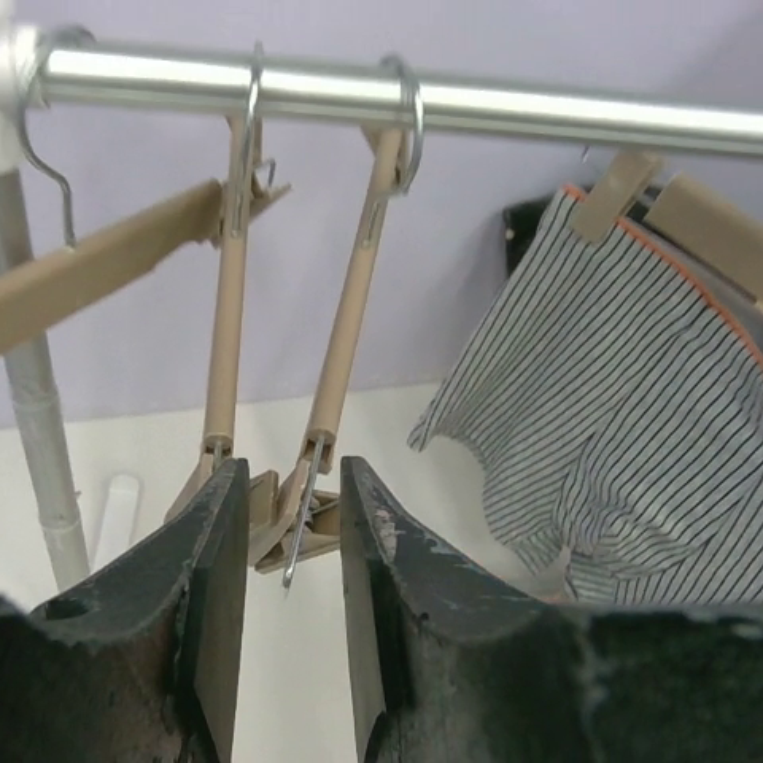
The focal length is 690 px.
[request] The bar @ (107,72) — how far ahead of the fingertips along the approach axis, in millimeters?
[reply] 131 mm
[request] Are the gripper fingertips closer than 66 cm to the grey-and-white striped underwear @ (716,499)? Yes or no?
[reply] Yes
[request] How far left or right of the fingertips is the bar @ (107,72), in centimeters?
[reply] Left by 5.9 cm
